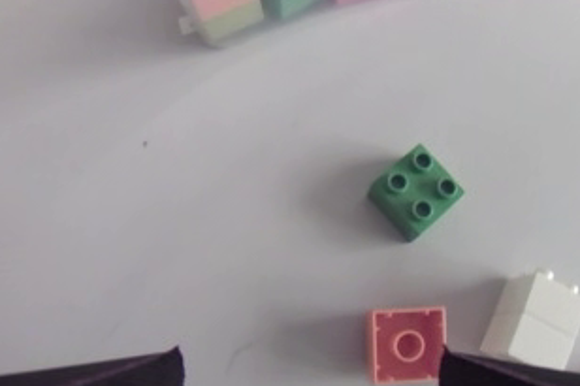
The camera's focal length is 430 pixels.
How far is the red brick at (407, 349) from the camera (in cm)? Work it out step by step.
Actual span ≈ 3.0 cm
Endpoints: (406, 310), (409, 382)
Span in the image = √((409 - 406)² + (382 - 310)²) = 72 px
Distance from the camera = focal length · actual span / span in the image = 430 · 3.0 / 72 = 17.9 cm
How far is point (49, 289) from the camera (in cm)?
19.5
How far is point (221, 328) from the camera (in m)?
0.193
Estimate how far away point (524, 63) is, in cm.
21.7
